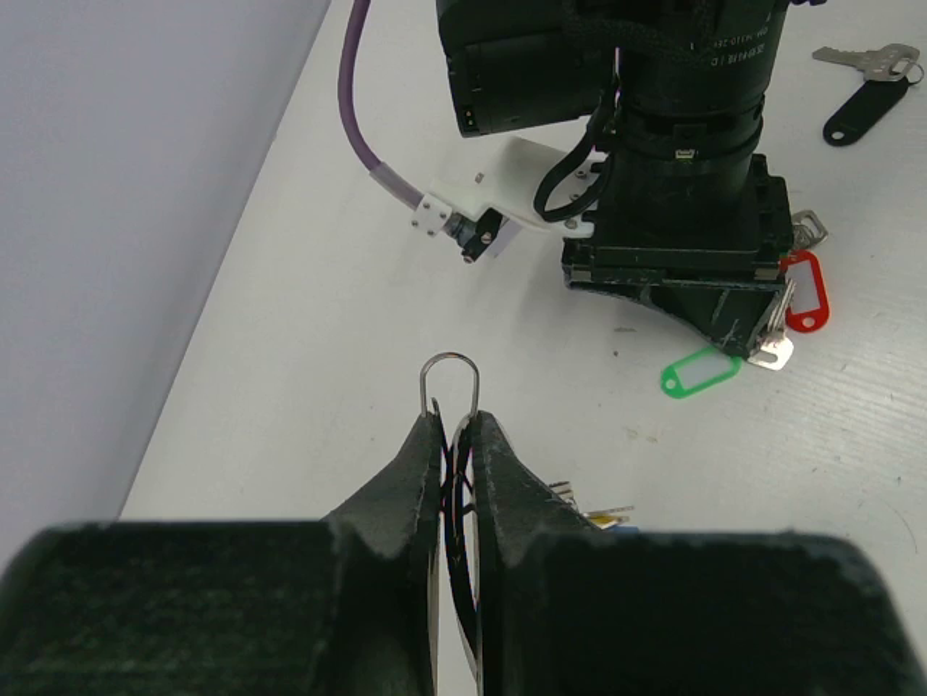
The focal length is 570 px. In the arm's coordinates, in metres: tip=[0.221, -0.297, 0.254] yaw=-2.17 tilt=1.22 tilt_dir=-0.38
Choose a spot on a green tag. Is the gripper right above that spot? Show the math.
Green tag: at (706, 369)
Spot straight below the gripper: (667, 479)
Offset right in the image ≈ 0.029 m
Offset up in the image ≈ 0.064 m
Image right, in the arm's axes = (cos(yaw), sin(yaw)) = (cos(-2.17), sin(-2.17)) = (-0.564, -0.826)
Image up, in the arm's axes = (-sin(yaw), cos(yaw)) = (0.826, -0.564)
Move = offset right × image right + offset up × image up = 0.029 × (-0.564, -0.826) + 0.064 × (0.826, -0.564) = (0.037, -0.060) m
New position = tip + move = (0.221, -0.297) + (0.037, -0.060) = (0.258, -0.357) m
Length of the move = √(0.037² + (-0.060)²) = 0.070 m
Lined up (within 0.02 m)? 0.070 ≥ 0.02, so no
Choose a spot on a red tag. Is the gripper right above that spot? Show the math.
Red tag: at (808, 312)
Spot straight below the gripper: (667, 479)
Offset right in the image ≈ 0.086 m
Offset up in the image ≈ 0.088 m
Image right, in the arm's axes = (cos(yaw), sin(yaw)) = (cos(-2.17), sin(-2.17)) = (-0.564, -0.826)
Image up, in the arm's axes = (-sin(yaw), cos(yaw)) = (0.826, -0.564)
Move = offset right × image right + offset up × image up = 0.086 × (-0.564, -0.826) + 0.088 × (0.826, -0.564) = (0.024, -0.121) m
New position = tip + move = (0.221, -0.297) + (0.024, -0.121) = (0.245, -0.418) m
Length of the move = √(0.024² + (-0.121)²) = 0.123 m
Lined up (within 0.02 m)? 0.123 ≥ 0.02, so no
